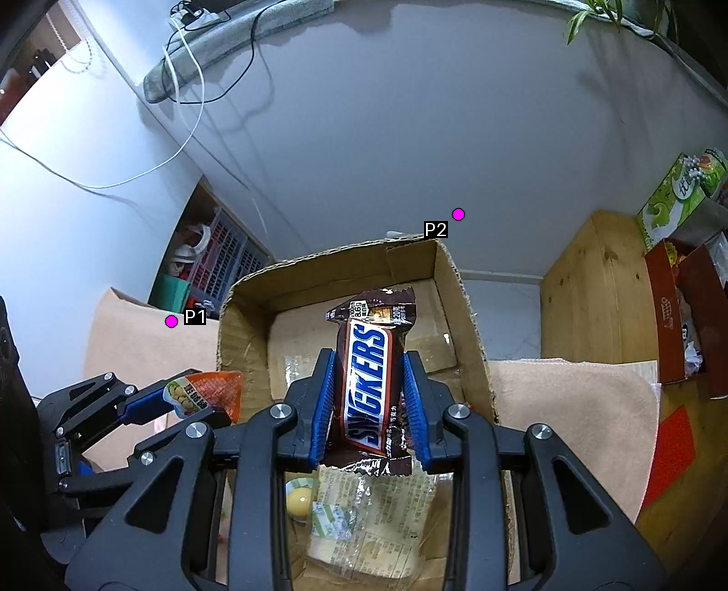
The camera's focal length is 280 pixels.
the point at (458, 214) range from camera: 62.6 centimeters.
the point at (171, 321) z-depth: 27.9 centimeters.
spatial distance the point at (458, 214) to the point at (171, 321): 61.1 centimeters.
